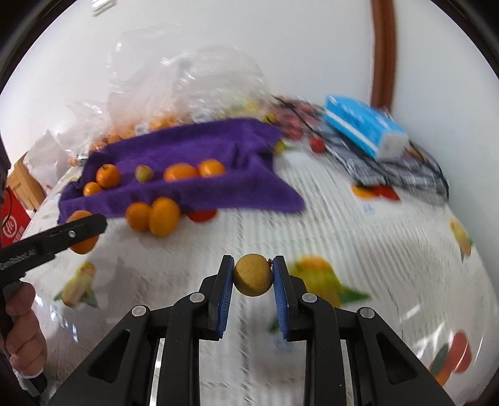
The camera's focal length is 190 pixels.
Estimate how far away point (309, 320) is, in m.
0.068
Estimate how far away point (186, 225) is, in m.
0.199
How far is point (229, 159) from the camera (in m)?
0.266
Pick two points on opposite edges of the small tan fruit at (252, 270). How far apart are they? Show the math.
Actual span: about 2.6 cm
Endpoints: (252, 253), (252, 296)
Span in the image = 296 - 253 = 43 px
